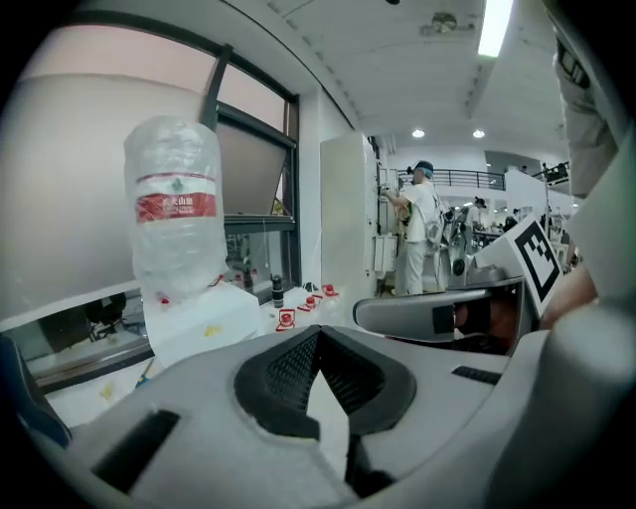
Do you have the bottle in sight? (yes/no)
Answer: yes
